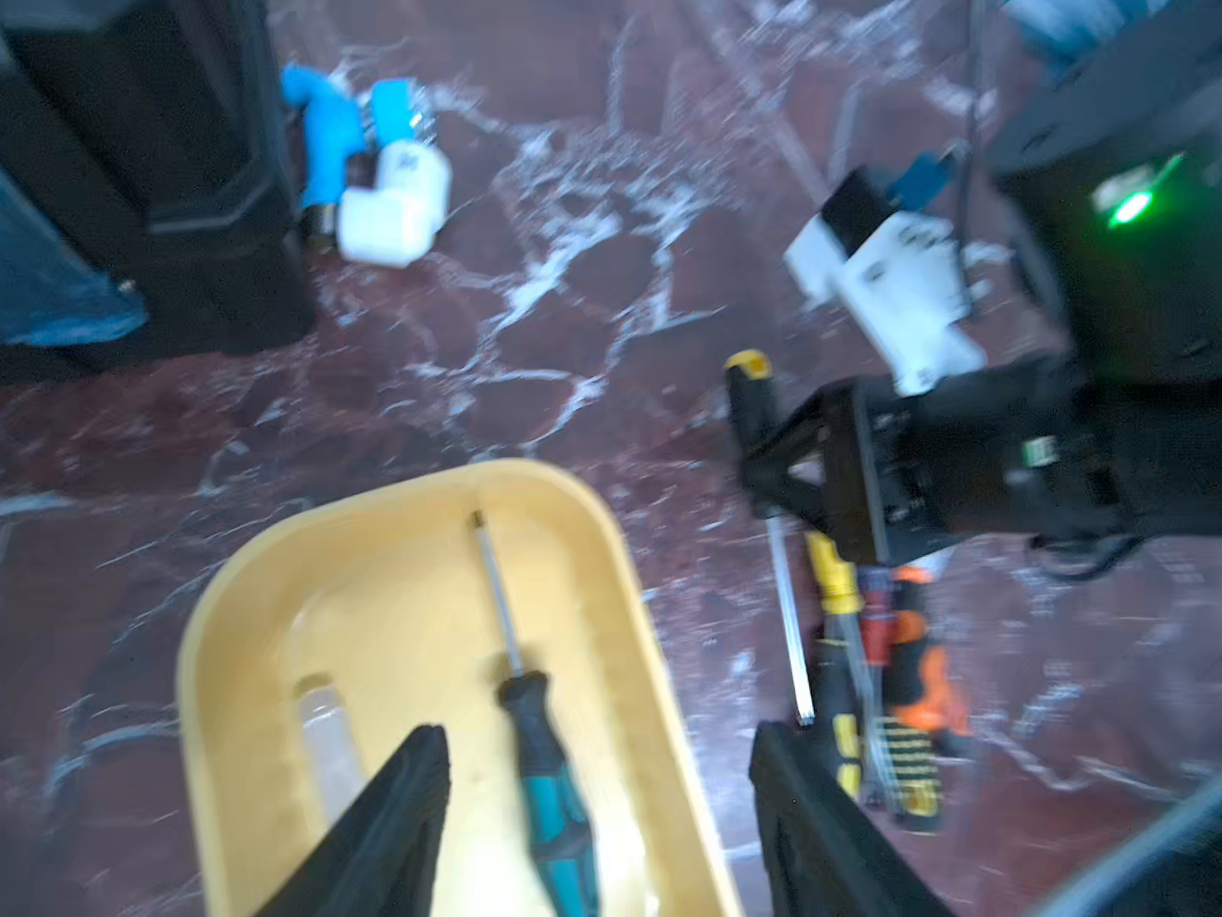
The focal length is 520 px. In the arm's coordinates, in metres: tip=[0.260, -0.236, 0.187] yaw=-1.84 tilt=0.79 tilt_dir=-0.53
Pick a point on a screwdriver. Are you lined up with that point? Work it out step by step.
Screwdriver: at (561, 844)
Where the gripper would land if lowered vertically: (510, 664)
Error right in the picture ≈ 0.022 m
Error up in the picture ≈ -0.068 m
Picture right, in the arm's axes = (cos(yaw), sin(yaw)) = (cos(-1.84), sin(-1.84)) = (-0.266, -0.964)
Picture up, in the arm's axes = (-sin(yaw), cos(yaw)) = (0.964, -0.266)
Move = error right × picture right + error up × picture up = 0.022 × (-0.266, -0.964) + (-0.068) × (0.964, -0.266) = (-0.071, -0.003) m
Target = tip + move = (0.260, -0.236) + (-0.071, -0.003) = (0.189, -0.239) m
Distance to move = √((-0.071)² + (-0.003)²) = 0.071 m
Lined up (within 0.02 m)? 0.071 ≥ 0.02, so no
